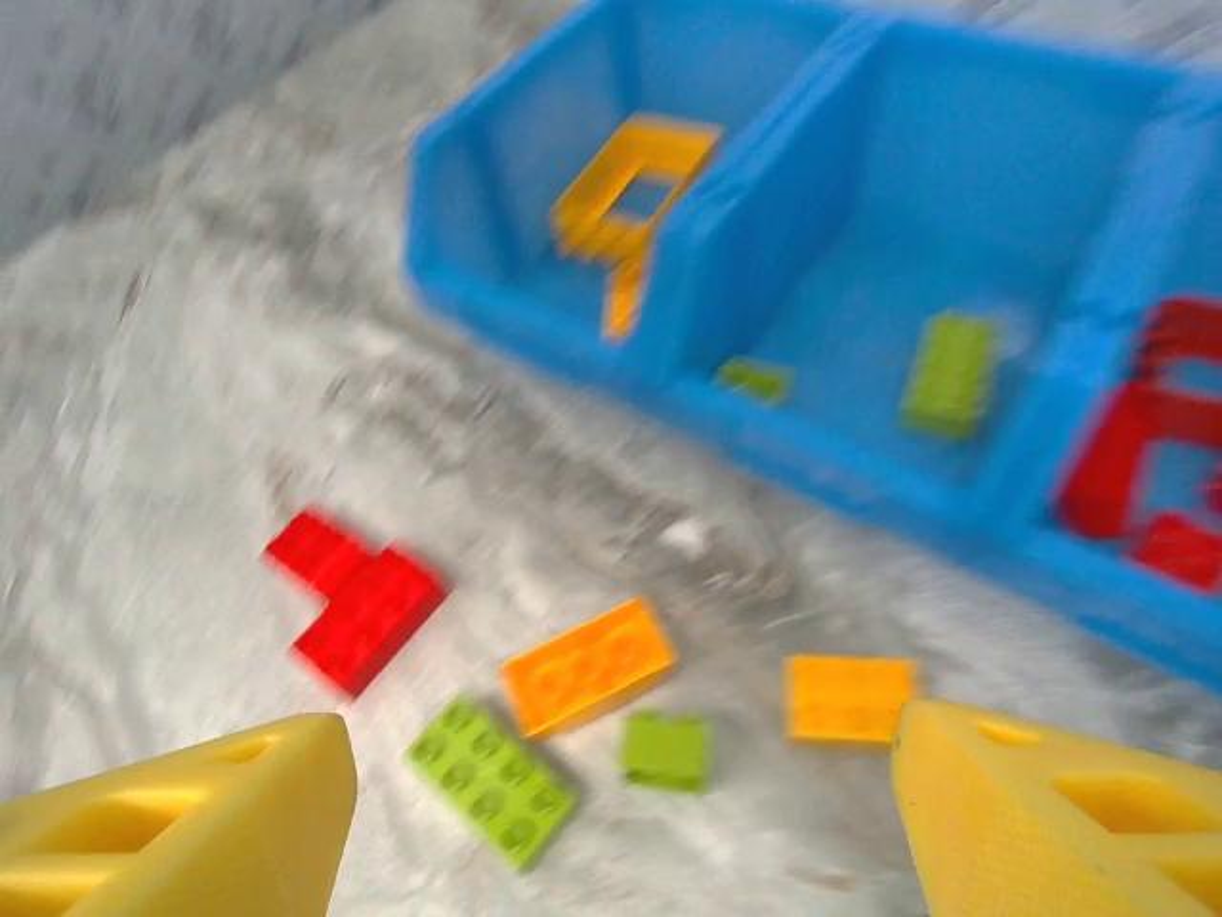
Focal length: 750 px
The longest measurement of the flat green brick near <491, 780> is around 6.5 centimetres.
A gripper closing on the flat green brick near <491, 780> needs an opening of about 3.4 centimetres.
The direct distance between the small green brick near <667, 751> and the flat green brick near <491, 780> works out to 6.8 centimetres.
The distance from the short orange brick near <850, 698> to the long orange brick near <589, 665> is 10.2 centimetres.
